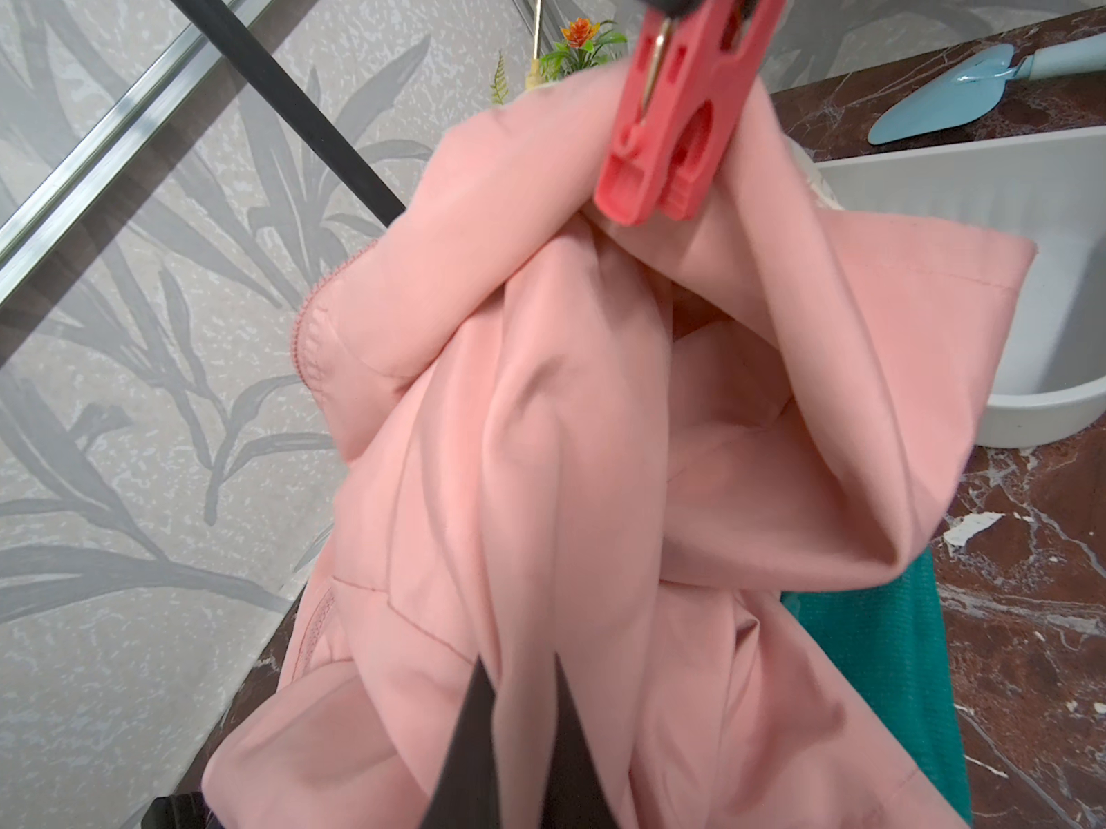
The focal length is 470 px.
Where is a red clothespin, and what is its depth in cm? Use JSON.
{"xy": [697, 59], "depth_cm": 7.0}
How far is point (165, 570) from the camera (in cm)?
52.6
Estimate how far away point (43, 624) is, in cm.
46.8
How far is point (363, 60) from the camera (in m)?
0.550
